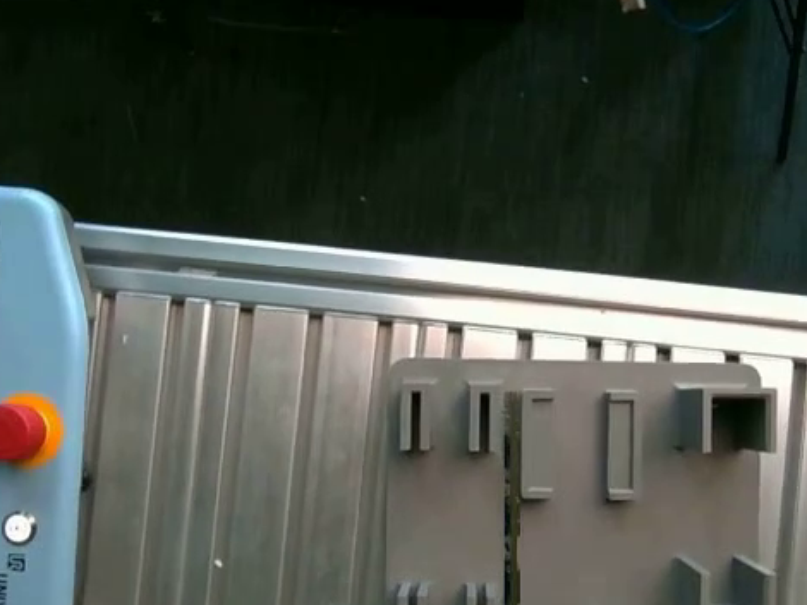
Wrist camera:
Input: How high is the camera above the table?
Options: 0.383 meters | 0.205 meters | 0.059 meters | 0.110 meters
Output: 0.383 meters
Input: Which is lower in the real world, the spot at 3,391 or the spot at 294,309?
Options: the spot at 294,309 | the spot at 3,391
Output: the spot at 294,309
